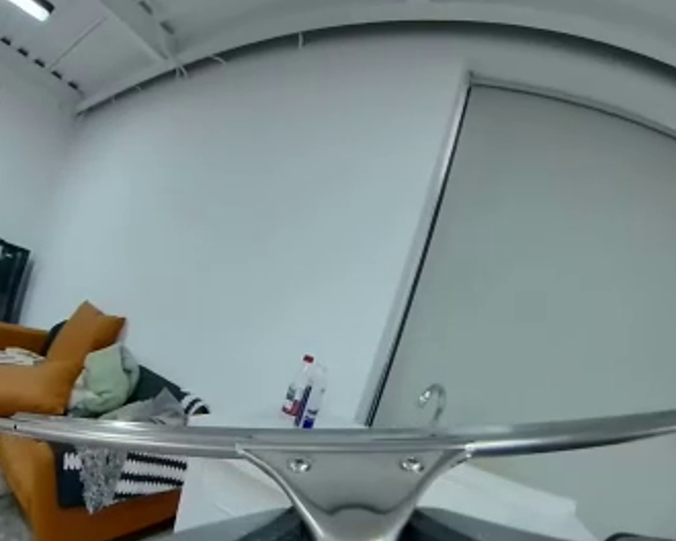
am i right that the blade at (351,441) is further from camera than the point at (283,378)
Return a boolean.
False
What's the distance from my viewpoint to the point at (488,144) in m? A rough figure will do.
That's 1.4 metres.
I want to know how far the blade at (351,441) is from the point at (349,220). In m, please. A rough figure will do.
1.2 metres
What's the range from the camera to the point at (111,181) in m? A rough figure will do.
Close to 2.2 metres.
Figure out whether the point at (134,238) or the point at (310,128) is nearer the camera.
The point at (310,128) is the nearer one.
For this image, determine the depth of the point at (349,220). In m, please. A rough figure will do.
1.3 metres.
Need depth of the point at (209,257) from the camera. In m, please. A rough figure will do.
1.5 metres, roughly.
